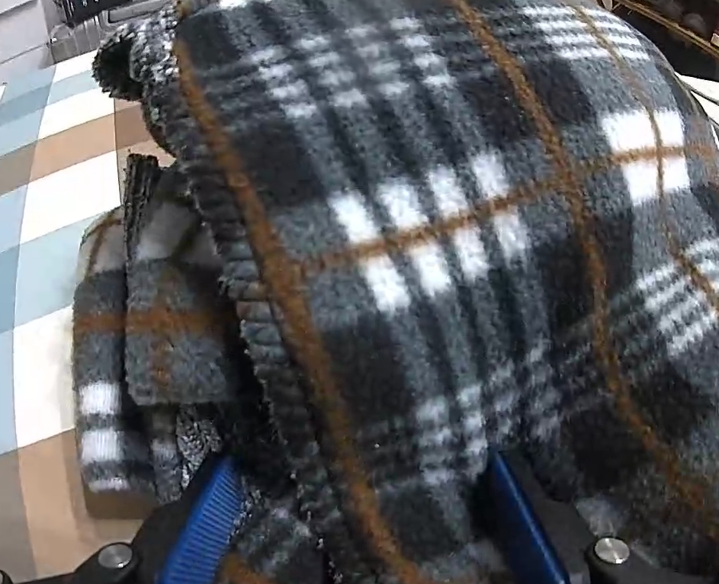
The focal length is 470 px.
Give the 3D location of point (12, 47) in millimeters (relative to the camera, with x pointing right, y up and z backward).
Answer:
(-852, 645, -806)

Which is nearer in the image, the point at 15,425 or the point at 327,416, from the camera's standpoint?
the point at 327,416

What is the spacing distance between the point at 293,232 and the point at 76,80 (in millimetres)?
361

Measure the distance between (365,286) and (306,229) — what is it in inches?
0.63

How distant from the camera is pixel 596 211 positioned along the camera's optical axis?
104mm

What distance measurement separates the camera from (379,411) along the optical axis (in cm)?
8.9

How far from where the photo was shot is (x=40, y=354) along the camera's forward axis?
140 mm

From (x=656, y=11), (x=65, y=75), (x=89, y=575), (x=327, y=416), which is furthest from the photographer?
(x=656, y=11)

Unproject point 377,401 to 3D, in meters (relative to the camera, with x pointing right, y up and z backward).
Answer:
(0.004, -0.021, -0.089)

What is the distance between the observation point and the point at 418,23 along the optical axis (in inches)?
4.02

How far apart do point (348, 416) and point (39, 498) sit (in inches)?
3.90

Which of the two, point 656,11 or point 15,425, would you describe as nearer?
point 15,425

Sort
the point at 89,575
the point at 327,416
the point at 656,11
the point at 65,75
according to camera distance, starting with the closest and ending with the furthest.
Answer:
the point at 89,575, the point at 327,416, the point at 65,75, the point at 656,11

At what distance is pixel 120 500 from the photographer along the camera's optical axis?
0.105 meters

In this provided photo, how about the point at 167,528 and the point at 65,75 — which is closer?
the point at 167,528

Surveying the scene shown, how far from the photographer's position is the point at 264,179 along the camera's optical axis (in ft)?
0.293

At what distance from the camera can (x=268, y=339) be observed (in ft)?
0.283

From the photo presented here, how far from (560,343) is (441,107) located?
0.062 metres

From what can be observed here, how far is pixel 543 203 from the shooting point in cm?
10.3

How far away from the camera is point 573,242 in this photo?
0.104 m

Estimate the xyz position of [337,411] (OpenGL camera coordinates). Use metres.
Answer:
(-0.004, -0.023, -0.087)

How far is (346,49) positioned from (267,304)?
6.0cm

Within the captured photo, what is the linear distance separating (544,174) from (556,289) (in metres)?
0.027
